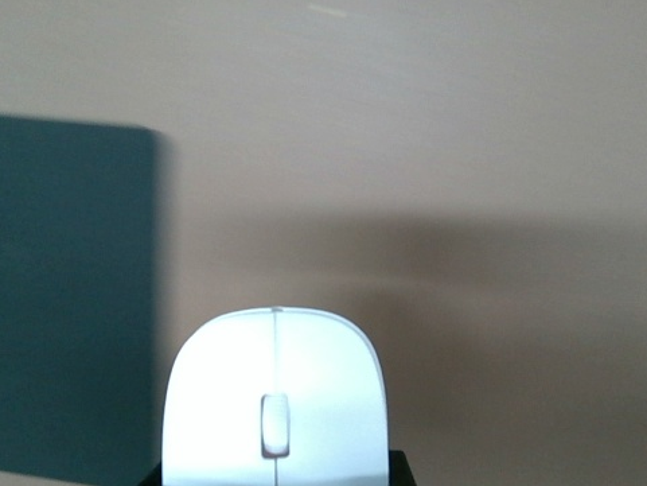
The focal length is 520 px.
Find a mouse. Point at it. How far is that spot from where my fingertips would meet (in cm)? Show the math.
Where the fingertips would meet: at (283, 475), depth ≈ 16.4 cm
Mouse: at (277, 466), depth ≈ 13.4 cm
Forward = object depth − fingertip depth = 13.4 − 16.4 = -3.0 cm
Right of the fingertips ≈ 0.0 cm
Down from the fingertips ≈ -1.4 cm
Straight-line distance = √(forward² + right² + down²) = √((-3.0)² + 0.0² + (-1.4)²) = 3.3 cm
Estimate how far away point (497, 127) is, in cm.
22.7
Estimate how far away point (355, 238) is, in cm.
24.9
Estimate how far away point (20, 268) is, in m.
0.276
